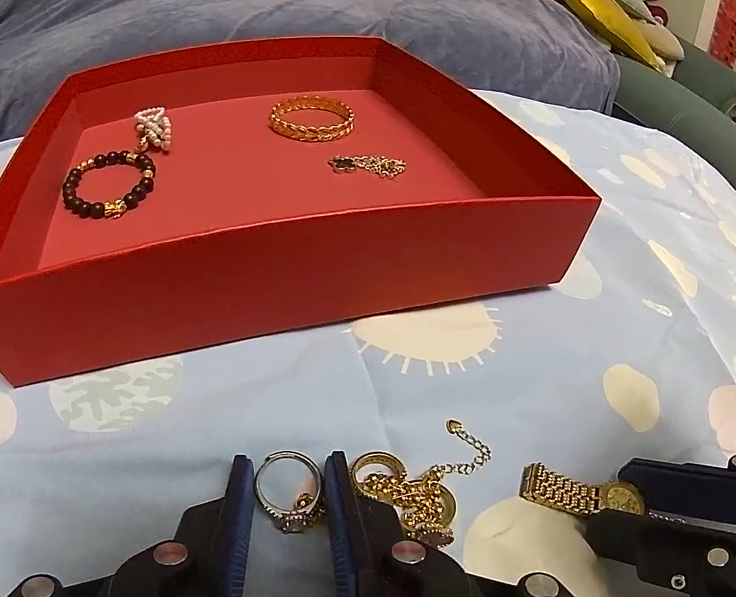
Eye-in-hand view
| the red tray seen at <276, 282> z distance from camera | 13.6 centimeters |
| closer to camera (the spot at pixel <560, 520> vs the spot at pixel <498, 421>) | the spot at pixel <560, 520> |
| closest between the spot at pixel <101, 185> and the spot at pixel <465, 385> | the spot at pixel <465, 385> |
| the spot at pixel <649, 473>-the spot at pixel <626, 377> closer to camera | the spot at pixel <649, 473> |
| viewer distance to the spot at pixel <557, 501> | 12.4 centimeters |
